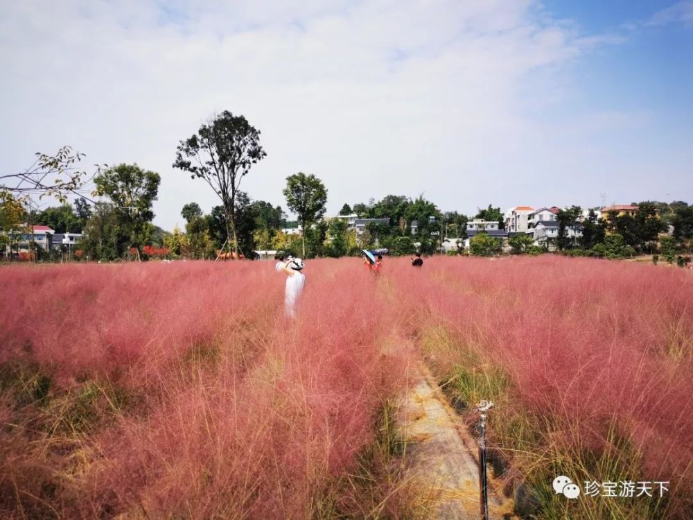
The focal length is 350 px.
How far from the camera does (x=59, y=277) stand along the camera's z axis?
23.0 ft

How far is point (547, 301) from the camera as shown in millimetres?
4637

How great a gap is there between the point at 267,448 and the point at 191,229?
104 feet

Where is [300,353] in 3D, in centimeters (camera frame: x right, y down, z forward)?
(-34, 70, 262)

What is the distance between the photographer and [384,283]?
9.42 meters

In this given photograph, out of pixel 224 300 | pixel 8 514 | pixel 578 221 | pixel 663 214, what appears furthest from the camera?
pixel 663 214

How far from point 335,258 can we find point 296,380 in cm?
1860

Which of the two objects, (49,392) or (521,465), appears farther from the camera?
(49,392)

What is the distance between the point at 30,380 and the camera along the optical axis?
9.16ft

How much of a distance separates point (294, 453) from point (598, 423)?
163 cm

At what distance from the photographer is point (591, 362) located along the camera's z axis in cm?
217

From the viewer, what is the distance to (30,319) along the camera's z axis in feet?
11.9

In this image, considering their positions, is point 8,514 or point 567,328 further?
point 567,328

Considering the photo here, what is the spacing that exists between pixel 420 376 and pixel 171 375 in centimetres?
234

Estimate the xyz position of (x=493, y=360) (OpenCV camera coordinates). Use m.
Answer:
(1.27, 0.87, 3.04)

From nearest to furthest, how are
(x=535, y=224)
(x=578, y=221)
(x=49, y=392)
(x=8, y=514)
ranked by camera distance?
(x=8, y=514) < (x=49, y=392) < (x=578, y=221) < (x=535, y=224)

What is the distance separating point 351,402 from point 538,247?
3743cm

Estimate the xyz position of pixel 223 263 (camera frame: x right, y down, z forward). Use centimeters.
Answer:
(-457, 12, 1304)

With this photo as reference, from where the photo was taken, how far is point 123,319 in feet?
11.2

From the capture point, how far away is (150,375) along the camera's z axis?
2.77 metres

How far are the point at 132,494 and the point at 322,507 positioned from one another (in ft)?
2.67

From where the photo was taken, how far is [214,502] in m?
1.37

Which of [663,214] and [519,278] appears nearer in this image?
[519,278]
